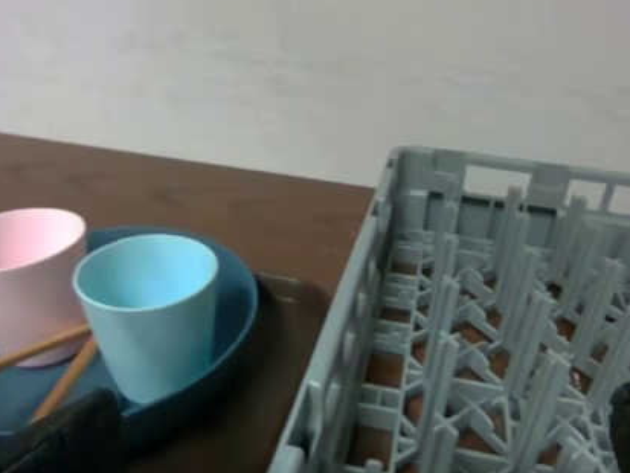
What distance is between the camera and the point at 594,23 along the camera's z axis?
467 millimetres

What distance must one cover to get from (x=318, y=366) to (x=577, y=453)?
11.3 cm

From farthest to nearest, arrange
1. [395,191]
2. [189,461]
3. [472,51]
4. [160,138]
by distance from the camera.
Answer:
[160,138] > [472,51] > [395,191] > [189,461]

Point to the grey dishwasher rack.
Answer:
(514, 327)

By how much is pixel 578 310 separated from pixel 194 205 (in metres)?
0.399

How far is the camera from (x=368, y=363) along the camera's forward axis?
0.333 m

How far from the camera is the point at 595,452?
265 millimetres

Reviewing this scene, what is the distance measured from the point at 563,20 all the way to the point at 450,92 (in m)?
0.128

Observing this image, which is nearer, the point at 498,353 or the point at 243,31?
the point at 498,353

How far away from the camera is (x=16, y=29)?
0.653 m

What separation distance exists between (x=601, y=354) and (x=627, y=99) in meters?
0.294

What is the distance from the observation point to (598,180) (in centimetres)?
42.3

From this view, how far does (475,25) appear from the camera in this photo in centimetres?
49.9

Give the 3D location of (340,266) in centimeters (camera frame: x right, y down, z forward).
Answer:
(2.5, 2.8, 45.7)

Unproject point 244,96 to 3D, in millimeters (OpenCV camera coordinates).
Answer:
(-83, -167, 607)

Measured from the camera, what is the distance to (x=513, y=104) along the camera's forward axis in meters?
0.521

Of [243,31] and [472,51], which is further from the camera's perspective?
[243,31]

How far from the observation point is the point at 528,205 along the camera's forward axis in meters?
0.436
